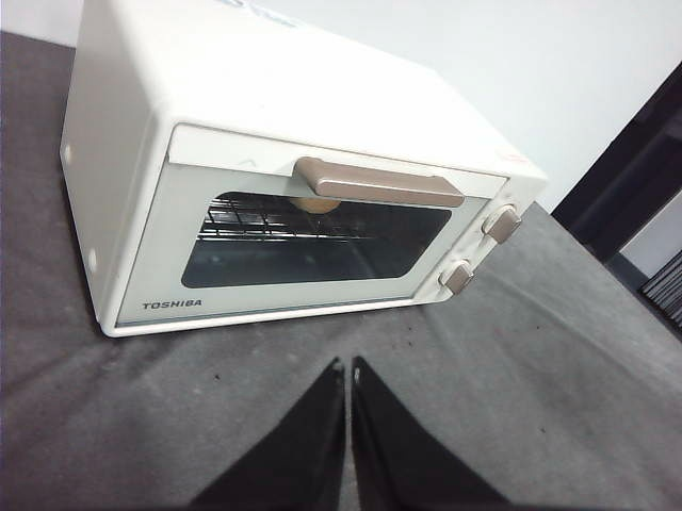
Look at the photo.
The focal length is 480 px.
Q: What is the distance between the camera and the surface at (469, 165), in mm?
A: 379 mm.
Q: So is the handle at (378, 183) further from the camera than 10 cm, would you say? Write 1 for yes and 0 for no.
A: 1
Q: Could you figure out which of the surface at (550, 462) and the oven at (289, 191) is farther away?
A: The surface at (550, 462).
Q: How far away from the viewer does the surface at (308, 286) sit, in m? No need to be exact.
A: 0.41 m.
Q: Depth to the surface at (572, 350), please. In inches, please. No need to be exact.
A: 26 in.
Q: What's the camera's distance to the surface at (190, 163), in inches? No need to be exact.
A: 10 in.
